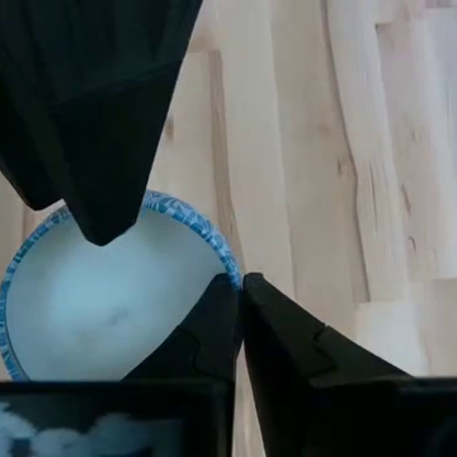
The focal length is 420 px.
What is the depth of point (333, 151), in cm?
33.6
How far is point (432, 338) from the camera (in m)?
0.31
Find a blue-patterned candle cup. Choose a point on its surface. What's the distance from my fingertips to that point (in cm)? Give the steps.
Where the fingertips would meet: pixel (247, 297), depth ≈ 10.9 cm
Blue-patterned candle cup: pixel (95, 302), depth ≈ 10.5 cm
Forward = object depth - fingertip depth = 10.5 - 10.9 = -0.4 cm
Right of the fingertips ≈ -3.9 cm
Down from the fingertips ≈ 0.1 cm
Distance = √(forward² + right² + down²) = √((-0.4)² + (-3.9)² + 0.1²) = 3.9 cm
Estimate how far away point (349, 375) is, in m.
0.06
